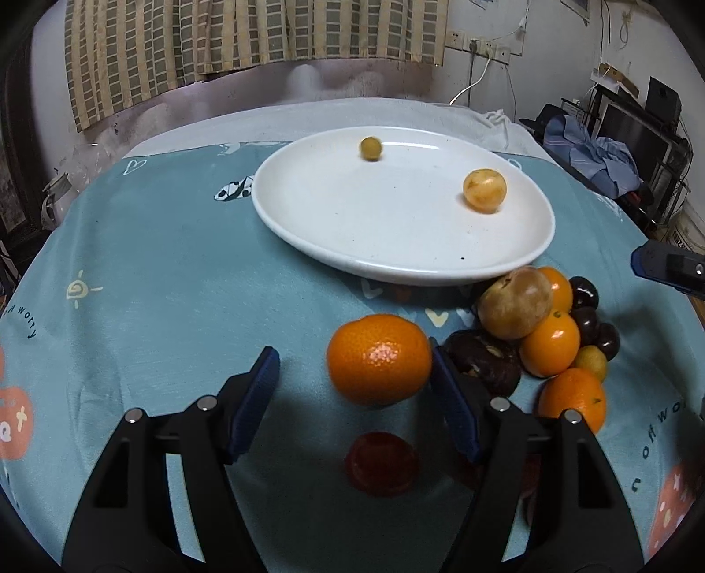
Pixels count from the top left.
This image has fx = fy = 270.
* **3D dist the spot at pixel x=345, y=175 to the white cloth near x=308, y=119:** 249 mm
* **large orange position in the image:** x=379, y=359
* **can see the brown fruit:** yes
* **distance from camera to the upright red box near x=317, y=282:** no upright red box in view
